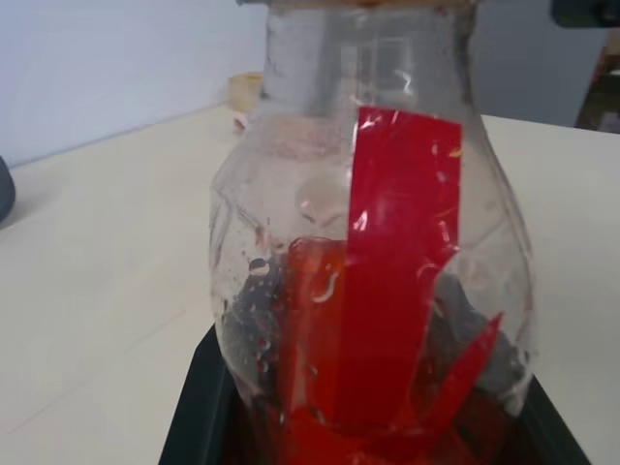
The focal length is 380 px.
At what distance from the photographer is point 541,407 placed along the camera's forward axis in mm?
66

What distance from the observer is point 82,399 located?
0.681 feet

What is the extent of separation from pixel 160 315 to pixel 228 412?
0.715 feet

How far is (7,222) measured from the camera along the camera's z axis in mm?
366

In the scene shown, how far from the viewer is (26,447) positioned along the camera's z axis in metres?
0.19

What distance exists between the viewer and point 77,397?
0.21 metres

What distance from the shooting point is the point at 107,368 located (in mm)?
224

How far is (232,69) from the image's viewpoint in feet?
2.37

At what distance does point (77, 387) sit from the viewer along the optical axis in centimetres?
21.4

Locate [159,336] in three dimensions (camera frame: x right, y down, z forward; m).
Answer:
(-0.096, 0.066, 0.243)

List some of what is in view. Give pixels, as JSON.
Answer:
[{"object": "bottle", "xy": [378, 270]}, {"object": "drink", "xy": [388, 426]}]

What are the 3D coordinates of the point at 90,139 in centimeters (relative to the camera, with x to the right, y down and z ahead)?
(-32.7, -14.2, 56.5)
